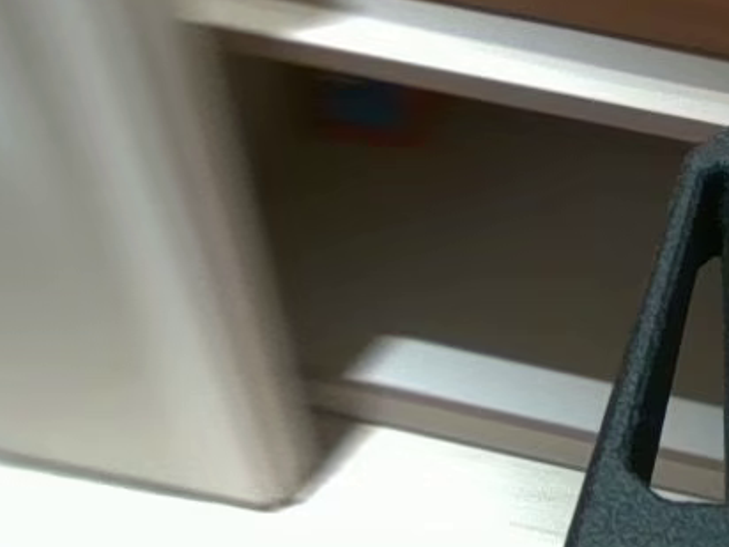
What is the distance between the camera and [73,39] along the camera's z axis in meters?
0.660

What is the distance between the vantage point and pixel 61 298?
2.811 feet

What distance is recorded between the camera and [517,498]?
0.974 metres

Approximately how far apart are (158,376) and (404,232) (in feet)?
0.982

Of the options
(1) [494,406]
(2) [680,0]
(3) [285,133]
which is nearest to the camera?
(2) [680,0]

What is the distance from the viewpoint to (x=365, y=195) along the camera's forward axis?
1139mm

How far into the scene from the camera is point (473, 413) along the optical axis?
3.275 feet

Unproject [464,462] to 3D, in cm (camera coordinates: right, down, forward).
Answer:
(8.7, 16.3, 100.0)

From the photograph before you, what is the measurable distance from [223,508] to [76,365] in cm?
18.4

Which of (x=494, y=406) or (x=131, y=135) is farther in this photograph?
(x=494, y=406)

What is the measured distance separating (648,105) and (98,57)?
0.305m

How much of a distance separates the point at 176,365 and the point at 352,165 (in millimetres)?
354

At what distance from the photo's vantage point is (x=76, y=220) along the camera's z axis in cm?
78.2

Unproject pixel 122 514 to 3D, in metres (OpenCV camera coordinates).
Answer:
(-0.189, 0.196, 1.022)

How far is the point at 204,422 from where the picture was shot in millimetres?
929

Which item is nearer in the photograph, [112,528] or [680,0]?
[680,0]

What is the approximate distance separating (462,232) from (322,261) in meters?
0.131

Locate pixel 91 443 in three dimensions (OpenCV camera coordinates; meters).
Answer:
(-0.212, 0.136, 1.013)

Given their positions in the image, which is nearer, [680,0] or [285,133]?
[680,0]

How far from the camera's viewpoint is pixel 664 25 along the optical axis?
0.675 metres

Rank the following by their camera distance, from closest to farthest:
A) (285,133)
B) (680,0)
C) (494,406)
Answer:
1. (680,0)
2. (494,406)
3. (285,133)

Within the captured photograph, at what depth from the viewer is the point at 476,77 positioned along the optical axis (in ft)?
2.279

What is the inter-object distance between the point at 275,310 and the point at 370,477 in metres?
0.213
